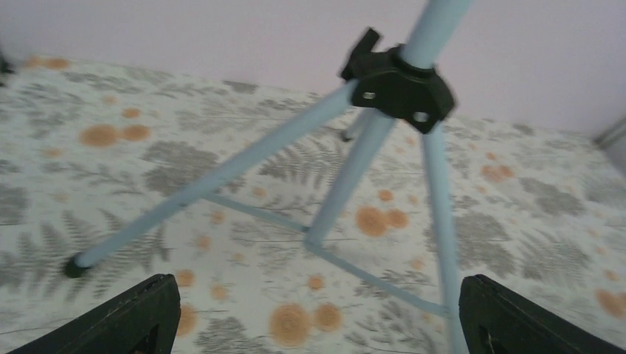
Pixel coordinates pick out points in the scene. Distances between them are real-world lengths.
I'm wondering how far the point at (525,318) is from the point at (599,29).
701 mm
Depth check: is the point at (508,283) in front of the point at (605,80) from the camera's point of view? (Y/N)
Y
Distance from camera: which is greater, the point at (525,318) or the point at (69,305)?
the point at (69,305)
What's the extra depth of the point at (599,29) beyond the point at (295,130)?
341 mm
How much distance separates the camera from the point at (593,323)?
420 mm
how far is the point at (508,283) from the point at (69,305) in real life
501 mm
